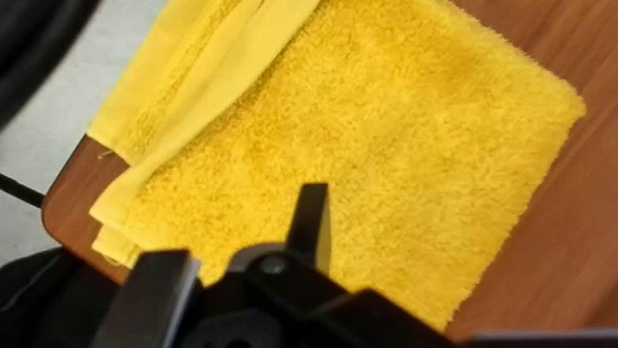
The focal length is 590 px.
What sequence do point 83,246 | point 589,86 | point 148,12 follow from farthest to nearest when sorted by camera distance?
point 148,12
point 83,246
point 589,86

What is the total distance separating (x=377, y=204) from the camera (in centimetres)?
24.9

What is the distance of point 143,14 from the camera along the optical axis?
1018 mm

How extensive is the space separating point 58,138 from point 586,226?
3.289 feet

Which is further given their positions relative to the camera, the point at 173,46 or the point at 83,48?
the point at 83,48

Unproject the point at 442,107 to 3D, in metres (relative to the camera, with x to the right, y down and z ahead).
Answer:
(0.055, -0.027, 0.239)

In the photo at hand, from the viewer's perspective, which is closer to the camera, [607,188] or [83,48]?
[607,188]

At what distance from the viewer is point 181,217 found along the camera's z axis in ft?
0.862

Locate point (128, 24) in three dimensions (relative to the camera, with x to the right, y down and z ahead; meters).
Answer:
(-0.296, -0.250, 1.025)

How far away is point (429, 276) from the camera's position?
9.95 inches

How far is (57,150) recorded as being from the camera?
1089mm

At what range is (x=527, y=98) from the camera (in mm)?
233

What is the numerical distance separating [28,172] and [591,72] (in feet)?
3.466

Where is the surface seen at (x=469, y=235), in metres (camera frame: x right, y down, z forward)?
(0.069, 0.026, 0.249)

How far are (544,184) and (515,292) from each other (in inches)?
1.98

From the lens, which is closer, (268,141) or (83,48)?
(268,141)

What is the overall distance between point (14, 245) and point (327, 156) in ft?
3.342

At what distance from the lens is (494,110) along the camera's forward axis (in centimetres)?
23.5

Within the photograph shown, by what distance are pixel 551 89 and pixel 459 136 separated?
0.141 ft

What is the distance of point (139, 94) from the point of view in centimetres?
26.7

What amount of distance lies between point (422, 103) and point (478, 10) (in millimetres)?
47

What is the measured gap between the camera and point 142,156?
268mm

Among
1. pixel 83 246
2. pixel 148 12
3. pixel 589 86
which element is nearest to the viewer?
pixel 589 86
